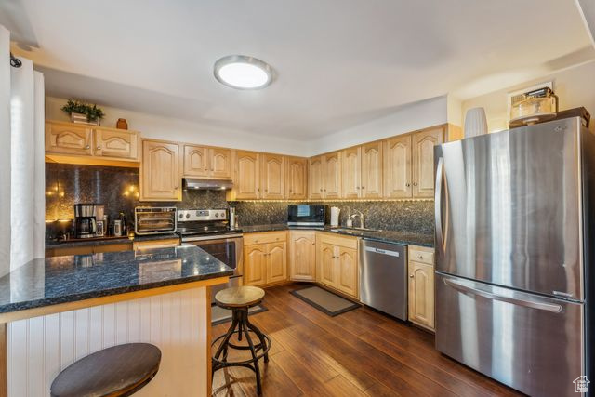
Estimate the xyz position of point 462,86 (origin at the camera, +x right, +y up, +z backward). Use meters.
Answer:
(1.63, 1.10, -2.48)

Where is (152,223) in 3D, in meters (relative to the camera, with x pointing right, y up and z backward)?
(-1.80, -0.31, -3.13)

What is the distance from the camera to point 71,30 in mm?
1669

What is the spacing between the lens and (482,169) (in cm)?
188

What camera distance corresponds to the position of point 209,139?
3.79m

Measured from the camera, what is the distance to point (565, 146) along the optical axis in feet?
5.06

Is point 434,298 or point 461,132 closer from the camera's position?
point 434,298

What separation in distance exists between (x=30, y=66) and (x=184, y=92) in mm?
1121

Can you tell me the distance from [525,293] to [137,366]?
2284 millimetres

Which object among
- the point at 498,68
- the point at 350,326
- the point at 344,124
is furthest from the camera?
the point at 344,124

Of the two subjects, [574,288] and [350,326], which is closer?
[574,288]

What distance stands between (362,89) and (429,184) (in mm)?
1268

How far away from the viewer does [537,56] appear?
1983 millimetres

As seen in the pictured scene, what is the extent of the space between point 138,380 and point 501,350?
226 cm

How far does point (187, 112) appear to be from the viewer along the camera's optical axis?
10.7ft

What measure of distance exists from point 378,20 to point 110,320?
225cm

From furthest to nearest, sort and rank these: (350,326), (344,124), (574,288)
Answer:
(344,124), (350,326), (574,288)

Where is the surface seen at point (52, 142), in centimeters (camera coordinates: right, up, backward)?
(-247, 56, -253)

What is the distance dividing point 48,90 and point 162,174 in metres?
1.32

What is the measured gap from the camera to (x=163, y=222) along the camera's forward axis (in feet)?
10.5

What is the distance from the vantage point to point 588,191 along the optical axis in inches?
64.4

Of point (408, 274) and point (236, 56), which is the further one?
point (408, 274)

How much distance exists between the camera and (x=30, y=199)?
179 cm
